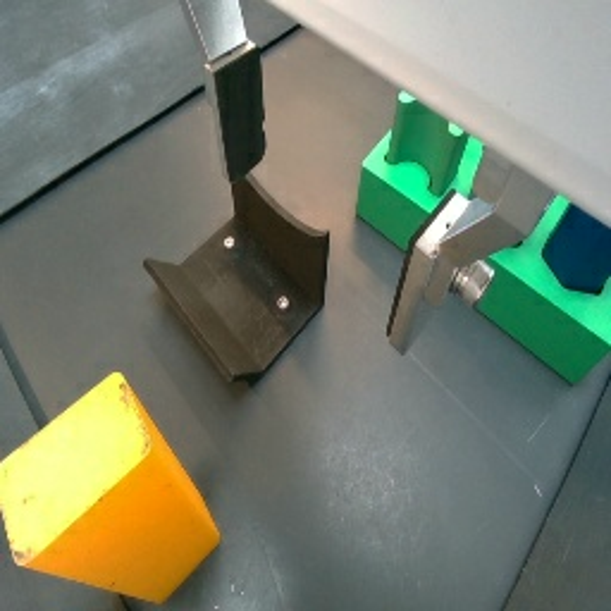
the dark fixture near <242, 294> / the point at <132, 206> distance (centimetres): 16
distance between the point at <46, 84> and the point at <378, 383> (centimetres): 42
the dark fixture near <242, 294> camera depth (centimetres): 34
